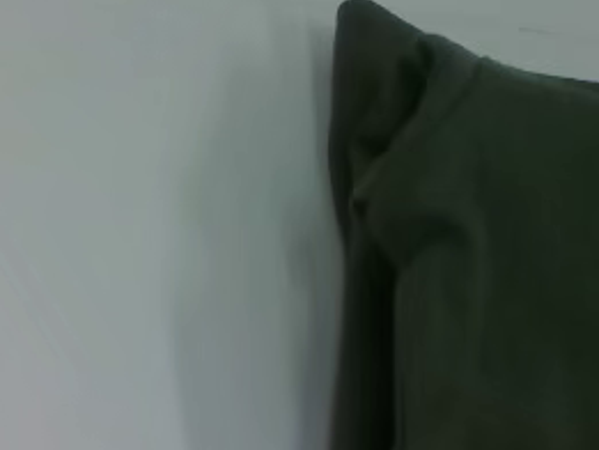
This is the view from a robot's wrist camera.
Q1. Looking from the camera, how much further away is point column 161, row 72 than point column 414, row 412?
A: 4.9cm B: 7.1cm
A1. A

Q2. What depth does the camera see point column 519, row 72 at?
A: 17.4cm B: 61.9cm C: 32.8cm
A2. C

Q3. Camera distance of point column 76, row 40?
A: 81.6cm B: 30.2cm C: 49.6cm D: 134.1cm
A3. B

